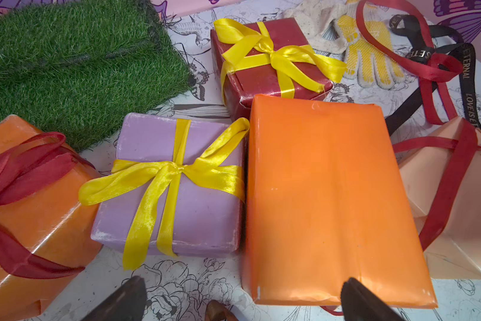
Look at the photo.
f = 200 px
Must the end effector translate rightward to align with the dark red box at 255,81?
Yes.

Must the end effector translate rightward to align with the shiny yellow ribbon at 233,32?
No.

Must the end effector translate rightward to align with the orange box at 330,225?
Yes.

Must the end effector translate rightward to align with the lilac box at 209,210?
No.

how far is the lilac box at 209,210 in front of gripper along the direction its pointing
Measure in inches. Round it.
Around 4 inches.

